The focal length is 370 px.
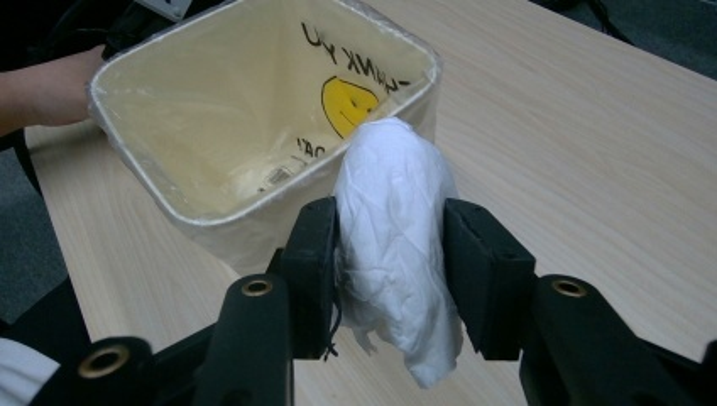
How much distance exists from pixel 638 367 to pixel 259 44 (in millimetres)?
288

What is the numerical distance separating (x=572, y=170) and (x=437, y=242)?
29.5cm

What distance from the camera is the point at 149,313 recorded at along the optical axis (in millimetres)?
280

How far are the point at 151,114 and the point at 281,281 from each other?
0.223 m

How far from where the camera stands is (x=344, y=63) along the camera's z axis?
10.37 inches

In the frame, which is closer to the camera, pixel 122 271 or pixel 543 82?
pixel 122 271

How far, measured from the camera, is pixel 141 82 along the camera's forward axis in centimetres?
23.4

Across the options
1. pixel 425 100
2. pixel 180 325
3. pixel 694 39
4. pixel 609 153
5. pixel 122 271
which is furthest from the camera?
pixel 694 39

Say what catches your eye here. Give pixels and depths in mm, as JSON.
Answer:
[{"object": "bin", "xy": [254, 217], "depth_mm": 156}, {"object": "crumpled white tissue", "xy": [393, 246], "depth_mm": 89}]

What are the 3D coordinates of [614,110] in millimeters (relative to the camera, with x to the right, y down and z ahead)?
(255, -91, 363)

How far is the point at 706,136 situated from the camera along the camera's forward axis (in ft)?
1.107

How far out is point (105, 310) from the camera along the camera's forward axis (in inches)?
11.18

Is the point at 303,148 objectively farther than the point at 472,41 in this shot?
No

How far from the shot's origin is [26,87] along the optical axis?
31.6 centimetres

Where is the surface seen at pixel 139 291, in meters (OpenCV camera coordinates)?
(-0.174, 0.071, 0.291)

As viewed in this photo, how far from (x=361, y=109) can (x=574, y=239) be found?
198 mm

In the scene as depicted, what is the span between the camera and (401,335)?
0.086 meters

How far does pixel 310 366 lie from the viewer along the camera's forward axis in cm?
25.1
